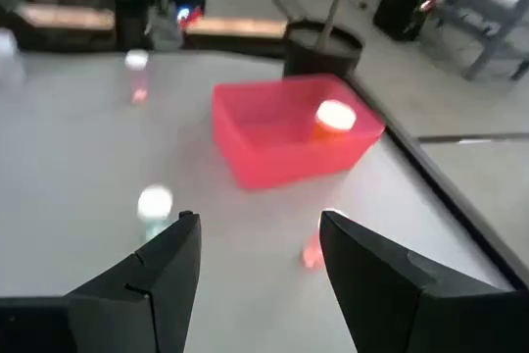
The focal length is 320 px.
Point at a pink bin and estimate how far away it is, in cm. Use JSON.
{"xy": [280, 109], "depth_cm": 43.4}
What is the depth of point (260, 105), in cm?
41.6
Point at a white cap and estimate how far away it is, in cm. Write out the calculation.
Position in the image: (334, 113)
Edge pixels: (318, 108), (353, 122)
Apparent size = sqrt((353 - 318)^2 + (122 - 108)^2) = 38 px
Physical size: about 4.4 cm
Depth = focal length * physical size / apparent size = 320 * 4.4 / 38 = 37.1 cm
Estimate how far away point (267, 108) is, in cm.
42.5
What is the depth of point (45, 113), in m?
0.399
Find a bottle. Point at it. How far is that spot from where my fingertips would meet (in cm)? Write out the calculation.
Where the fingertips would meet: pixel (269, 227), depth: about 10.9 cm
Bottle: pixel (136, 60), depth: about 41.1 cm
Forward = object depth - fingertip depth = 41.1 - 10.9 = 30.2 cm
Right of the fingertips: about -14.3 cm
Down from the fingertips: about -16.5 cm
Straight-line distance = sqrt(forward^2 + right^2 + down^2) = sqrt(30.2^2 + (-14.3)^2 + (-16.5)^2) = 37.3 cm
